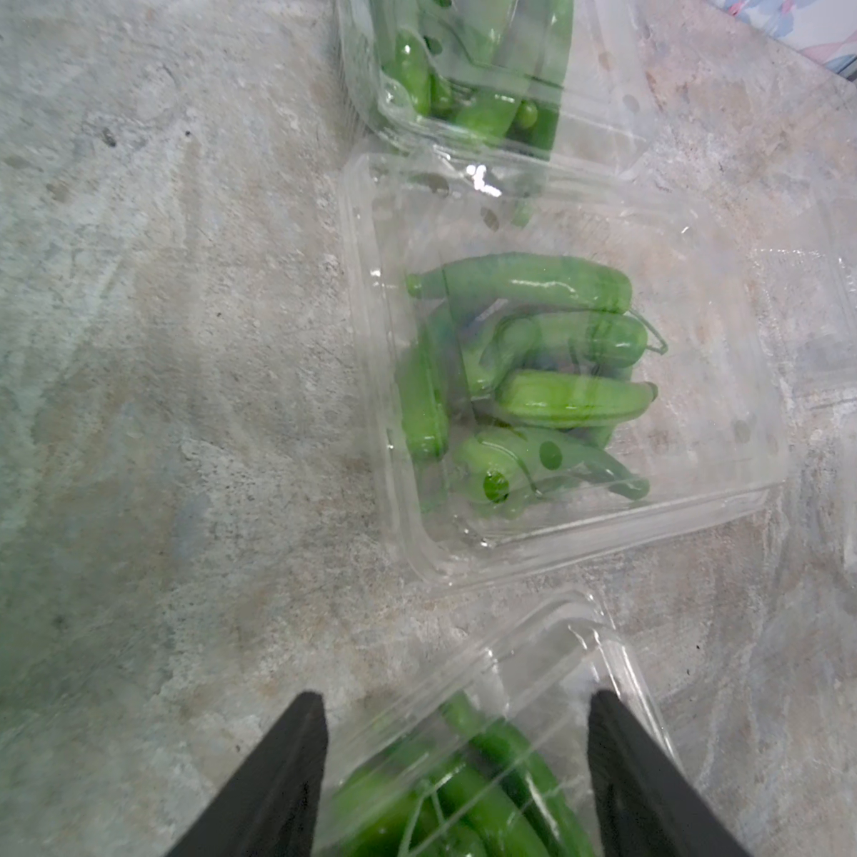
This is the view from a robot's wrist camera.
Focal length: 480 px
In 3D, how far are the fingertips from the curved green pepper at [528, 278]?
A. 62 centimetres B. 7 centimetres C. 15 centimetres D. 30 centimetres
Answer:
C. 15 centimetres
In 3D, how far are the fingertips from the container at [685, 426]?
A. 14 centimetres B. 8 centimetres C. 23 centimetres D. 5 centimetres
Answer:
C. 23 centimetres
